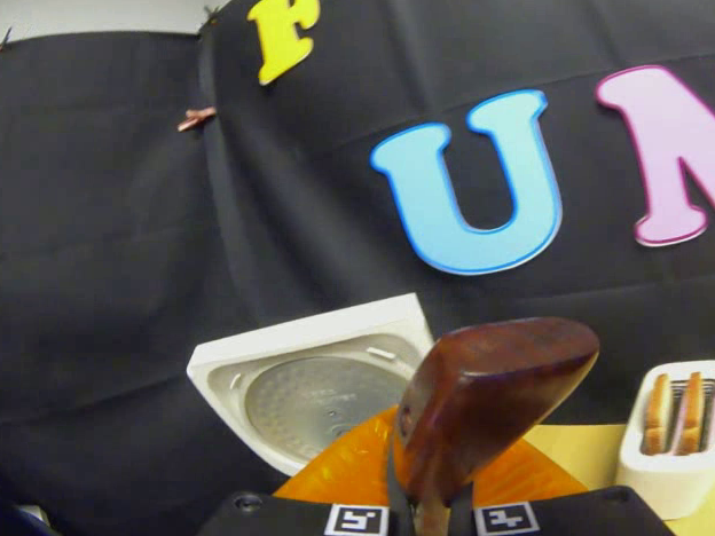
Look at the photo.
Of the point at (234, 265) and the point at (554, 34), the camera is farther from the point at (234, 265).
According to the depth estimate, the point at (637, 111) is 36.9 cm from the camera.
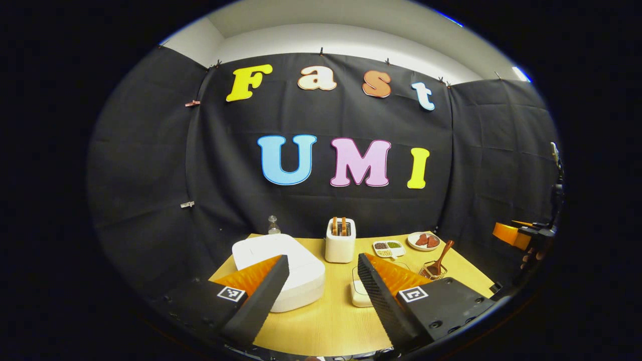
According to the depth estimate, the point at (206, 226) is 81.6 cm from the camera.
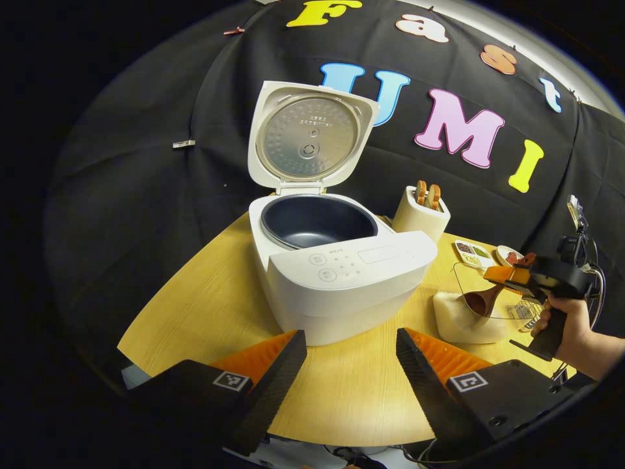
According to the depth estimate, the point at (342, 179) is 46.4 cm from the camera.
